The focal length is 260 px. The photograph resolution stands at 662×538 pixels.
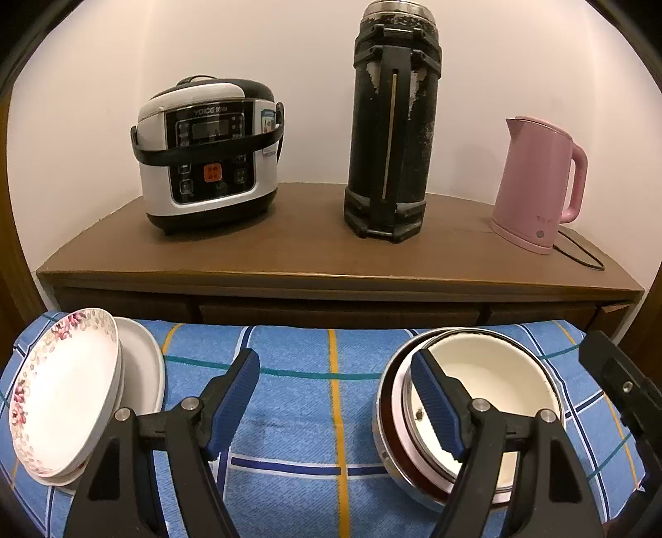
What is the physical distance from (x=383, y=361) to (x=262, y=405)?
0.107 m

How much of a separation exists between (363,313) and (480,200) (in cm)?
55.8

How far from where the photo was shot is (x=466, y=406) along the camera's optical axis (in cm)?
6.9

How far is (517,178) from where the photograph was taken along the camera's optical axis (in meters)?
0.320

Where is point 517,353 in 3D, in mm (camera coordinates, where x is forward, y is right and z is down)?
(137, 127, 47)

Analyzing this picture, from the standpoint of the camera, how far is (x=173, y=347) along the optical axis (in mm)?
200

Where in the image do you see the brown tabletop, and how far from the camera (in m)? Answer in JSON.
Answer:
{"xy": [315, 253], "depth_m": 0.270}

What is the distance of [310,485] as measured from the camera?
12.2 centimetres

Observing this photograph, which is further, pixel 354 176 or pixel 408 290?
pixel 354 176

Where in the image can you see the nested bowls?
[488,397]

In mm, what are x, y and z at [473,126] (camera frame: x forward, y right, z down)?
(474, 350, -397)

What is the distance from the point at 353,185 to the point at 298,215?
10.0 centimetres

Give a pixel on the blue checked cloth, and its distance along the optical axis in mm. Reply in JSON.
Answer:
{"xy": [298, 414], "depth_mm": 164}

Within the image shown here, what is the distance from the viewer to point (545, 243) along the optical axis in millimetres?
325

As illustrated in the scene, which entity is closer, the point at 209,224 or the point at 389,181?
the point at 389,181

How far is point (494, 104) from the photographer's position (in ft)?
1.409

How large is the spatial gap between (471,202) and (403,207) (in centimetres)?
41.1

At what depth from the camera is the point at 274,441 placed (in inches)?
5.69

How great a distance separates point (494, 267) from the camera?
275 millimetres

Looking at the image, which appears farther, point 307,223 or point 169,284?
point 307,223
